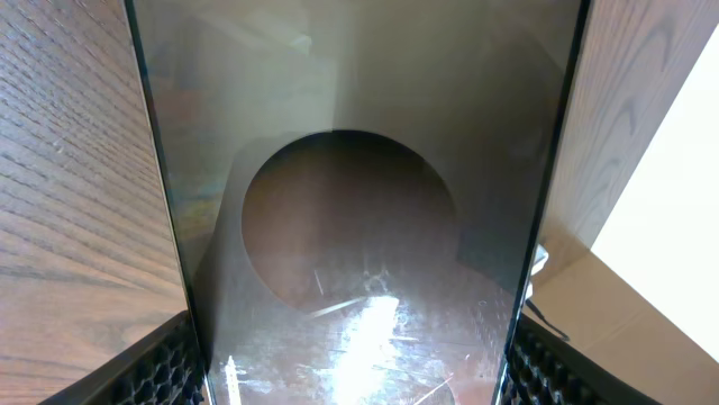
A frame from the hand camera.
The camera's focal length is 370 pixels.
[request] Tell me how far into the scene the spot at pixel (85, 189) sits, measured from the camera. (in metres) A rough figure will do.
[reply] From the viewpoint of this photo, the spot at pixel (85, 189) is 0.16 m away.
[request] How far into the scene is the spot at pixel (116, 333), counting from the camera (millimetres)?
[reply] The z-distance from the camera to the spot at pixel (116, 333) is 234 mm.
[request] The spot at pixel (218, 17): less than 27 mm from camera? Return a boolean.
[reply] false
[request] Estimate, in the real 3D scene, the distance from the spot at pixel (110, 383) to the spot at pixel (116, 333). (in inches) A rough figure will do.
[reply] The spot at pixel (116, 333) lies at a distance from the spot at pixel (110, 383) of about 8 in.
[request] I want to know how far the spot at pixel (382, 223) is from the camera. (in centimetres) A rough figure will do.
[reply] Looking through the camera, the spot at pixel (382, 223) is about 8 cm away.
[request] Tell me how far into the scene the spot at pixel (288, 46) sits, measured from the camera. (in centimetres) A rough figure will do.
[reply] Relative to the camera, the spot at pixel (288, 46) sits at a depth of 7 cm.
